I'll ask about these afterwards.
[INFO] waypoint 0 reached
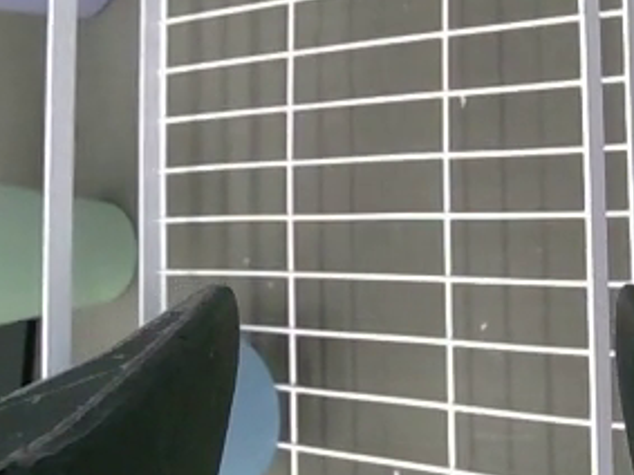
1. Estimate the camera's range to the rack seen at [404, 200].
43.0 centimetres
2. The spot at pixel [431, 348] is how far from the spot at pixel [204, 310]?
29.9 centimetres
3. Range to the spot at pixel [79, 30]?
58.4 centimetres
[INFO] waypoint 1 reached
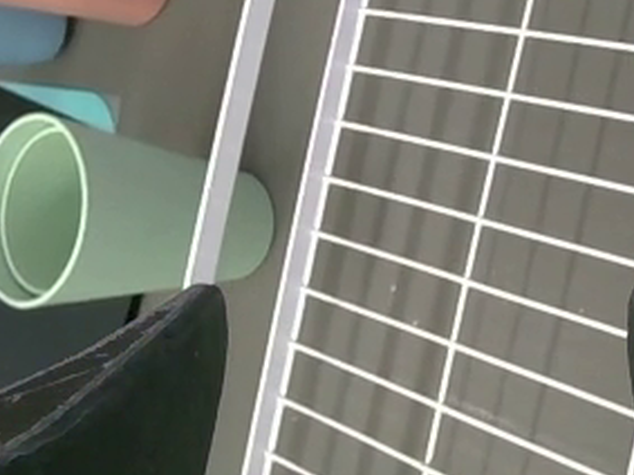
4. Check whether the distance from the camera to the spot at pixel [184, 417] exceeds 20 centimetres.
no
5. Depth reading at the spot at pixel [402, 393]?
42.3 centimetres
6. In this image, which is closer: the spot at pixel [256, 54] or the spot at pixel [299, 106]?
the spot at pixel [256, 54]
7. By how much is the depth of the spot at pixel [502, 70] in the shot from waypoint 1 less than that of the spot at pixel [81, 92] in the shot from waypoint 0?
18.3 centimetres
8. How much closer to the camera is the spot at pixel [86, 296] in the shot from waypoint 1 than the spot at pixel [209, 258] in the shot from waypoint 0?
9.3 centimetres
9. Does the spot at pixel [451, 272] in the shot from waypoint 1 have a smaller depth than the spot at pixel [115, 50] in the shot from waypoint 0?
yes
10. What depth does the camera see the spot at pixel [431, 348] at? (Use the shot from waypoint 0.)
42.1 centimetres
